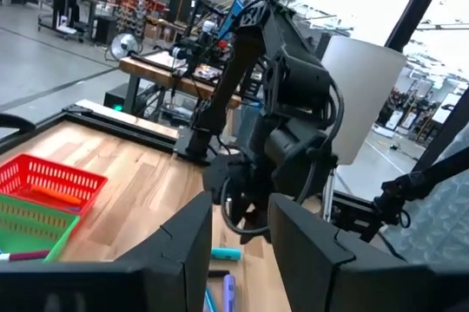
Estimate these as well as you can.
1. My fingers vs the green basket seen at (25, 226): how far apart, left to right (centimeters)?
28.7 centimeters left
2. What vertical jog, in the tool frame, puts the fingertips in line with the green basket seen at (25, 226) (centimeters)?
17.1 centimeters down
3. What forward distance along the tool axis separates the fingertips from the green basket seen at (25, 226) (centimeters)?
about 24.1 centimeters
